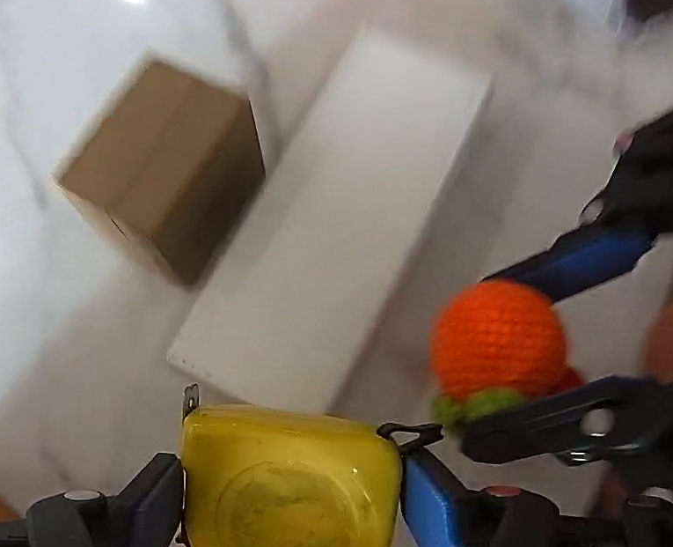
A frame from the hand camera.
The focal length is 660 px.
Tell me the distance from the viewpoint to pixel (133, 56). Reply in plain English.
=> About 27.4 centimetres.
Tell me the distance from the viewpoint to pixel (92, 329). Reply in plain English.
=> About 23.4 centimetres.
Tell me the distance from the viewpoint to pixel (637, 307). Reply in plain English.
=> About 24.4 centimetres.
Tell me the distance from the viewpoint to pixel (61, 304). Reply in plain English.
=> About 23.7 centimetres.
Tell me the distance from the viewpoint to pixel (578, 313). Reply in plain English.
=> About 24.2 centimetres.
